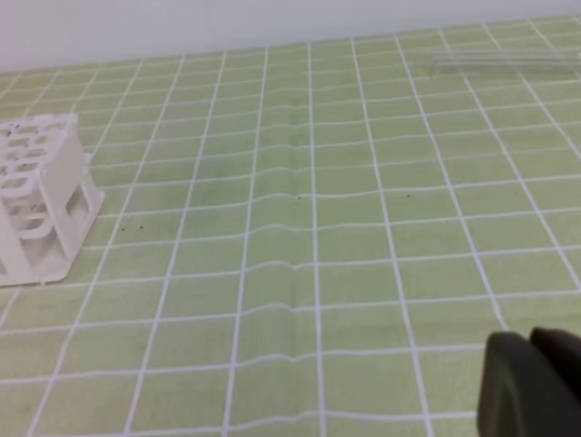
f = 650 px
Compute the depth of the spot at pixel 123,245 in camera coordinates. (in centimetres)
From the lens, the spot at pixel 123,245 is about 43.4 centimetres away.
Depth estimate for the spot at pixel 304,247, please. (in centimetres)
The spot at pixel 304,247 sits 41.0 centimetres from the camera.
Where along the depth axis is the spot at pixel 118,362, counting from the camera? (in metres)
Seen from the camera, the spot at pixel 118,362 lies at a depth of 0.342 metres.
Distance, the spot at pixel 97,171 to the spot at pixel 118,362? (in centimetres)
Taking depth into account, the spot at pixel 97,171 and the spot at pixel 118,362 are 22.7 centimetres apart.
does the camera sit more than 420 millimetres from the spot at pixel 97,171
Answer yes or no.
Yes.
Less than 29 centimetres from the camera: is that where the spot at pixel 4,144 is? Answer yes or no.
No.
